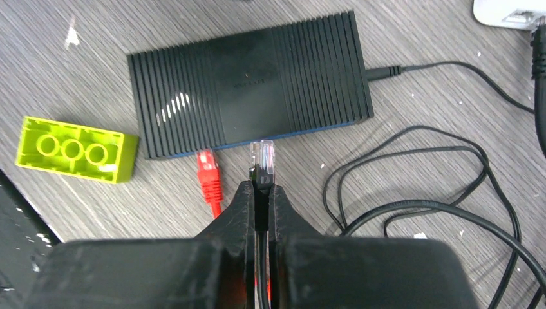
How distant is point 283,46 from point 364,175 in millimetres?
99

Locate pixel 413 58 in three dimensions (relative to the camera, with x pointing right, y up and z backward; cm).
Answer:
(9.8, 6.8, -18.9)

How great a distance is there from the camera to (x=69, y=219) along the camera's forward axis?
0.635ft

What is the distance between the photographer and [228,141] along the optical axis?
0.541ft

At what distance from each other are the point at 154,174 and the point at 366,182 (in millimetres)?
145

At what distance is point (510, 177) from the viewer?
0.186 m

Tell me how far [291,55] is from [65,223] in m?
0.192

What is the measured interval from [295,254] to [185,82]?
0.506 feet

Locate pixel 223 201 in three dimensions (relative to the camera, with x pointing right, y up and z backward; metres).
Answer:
(-0.032, -0.030, -0.190)

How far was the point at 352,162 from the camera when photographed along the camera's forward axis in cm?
18.7

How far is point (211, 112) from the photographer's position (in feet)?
0.542

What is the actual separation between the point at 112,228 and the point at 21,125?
3.84 inches

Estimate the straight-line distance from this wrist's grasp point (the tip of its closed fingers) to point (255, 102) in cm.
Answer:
5.3

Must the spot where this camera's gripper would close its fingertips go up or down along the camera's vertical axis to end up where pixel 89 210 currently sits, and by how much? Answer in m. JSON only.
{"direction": "down", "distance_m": 0.019}

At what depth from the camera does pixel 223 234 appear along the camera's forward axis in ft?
0.266

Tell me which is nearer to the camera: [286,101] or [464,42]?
[286,101]

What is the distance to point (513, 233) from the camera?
0.609 feet

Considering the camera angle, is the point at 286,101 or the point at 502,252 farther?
the point at 502,252

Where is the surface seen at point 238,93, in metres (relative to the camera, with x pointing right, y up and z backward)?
(-0.018, 0.038, -0.165)

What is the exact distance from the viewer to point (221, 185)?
0.586 feet

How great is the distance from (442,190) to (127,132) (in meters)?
0.220

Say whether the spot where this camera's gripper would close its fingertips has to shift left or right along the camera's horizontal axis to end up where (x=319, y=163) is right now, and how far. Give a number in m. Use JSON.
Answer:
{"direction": "right", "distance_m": 0.037}

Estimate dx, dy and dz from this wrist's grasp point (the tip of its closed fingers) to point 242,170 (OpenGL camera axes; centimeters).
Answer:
(-1.6, 0.9, -4.1)

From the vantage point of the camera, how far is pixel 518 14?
0.180 meters

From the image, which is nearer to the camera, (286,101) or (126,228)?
(286,101)
